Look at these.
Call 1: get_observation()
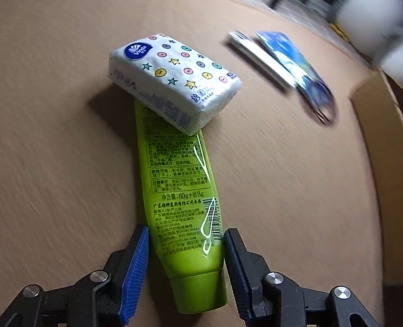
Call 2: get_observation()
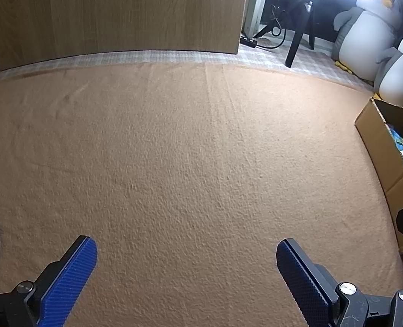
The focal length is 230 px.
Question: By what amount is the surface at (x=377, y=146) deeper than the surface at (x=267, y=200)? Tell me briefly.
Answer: About 4.7 cm.

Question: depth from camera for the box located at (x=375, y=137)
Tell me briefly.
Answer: It's roughly 30.9 cm from the lens.

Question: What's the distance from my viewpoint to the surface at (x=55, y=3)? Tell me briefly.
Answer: Estimated at 31.2 cm.

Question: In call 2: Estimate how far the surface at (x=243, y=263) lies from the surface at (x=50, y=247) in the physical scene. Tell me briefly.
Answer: approx 20.0 cm

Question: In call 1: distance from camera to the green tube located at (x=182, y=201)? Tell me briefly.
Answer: Estimated at 11.8 cm.

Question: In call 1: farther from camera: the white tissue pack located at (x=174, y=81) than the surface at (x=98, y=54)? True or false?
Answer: false

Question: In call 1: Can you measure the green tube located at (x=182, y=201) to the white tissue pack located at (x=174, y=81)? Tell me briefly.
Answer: My estimate is 6.4 cm.

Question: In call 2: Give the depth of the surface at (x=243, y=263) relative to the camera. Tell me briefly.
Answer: 21.4 cm from the camera.

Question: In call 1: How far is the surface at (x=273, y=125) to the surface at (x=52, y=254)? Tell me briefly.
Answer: I get 18.6 cm.

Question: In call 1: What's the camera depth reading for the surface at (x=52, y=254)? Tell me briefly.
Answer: Roughly 10.1 cm.

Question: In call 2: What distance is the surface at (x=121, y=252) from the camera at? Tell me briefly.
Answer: It's 20.6 cm away.

